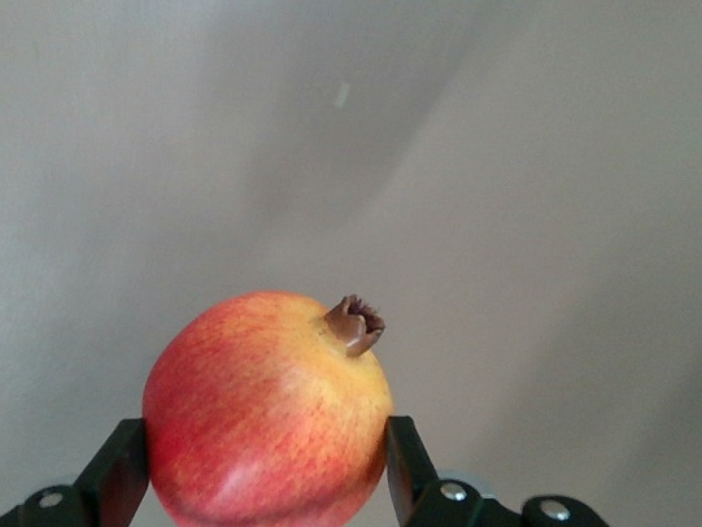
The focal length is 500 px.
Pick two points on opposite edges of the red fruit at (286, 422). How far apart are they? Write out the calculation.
True size ≈ 7.1 cm
Opposite edges: (147, 438), (390, 411)
Apparent size = sqrt((390 - 147)^2 + (438 - 411)^2) = 244 px
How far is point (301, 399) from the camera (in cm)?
13.3
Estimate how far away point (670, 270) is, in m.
0.37
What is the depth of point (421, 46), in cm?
27.4
